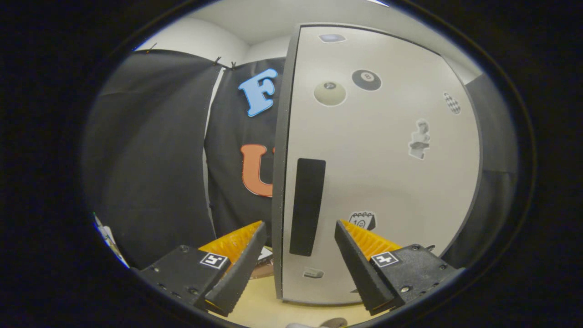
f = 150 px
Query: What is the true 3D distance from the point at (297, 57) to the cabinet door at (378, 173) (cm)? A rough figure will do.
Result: About 27 centimeters.
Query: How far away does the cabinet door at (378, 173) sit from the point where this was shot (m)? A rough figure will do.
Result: About 0.18 meters.
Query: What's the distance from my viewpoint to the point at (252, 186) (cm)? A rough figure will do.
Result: About 78 centimeters.
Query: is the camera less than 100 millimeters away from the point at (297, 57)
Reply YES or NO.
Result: NO.
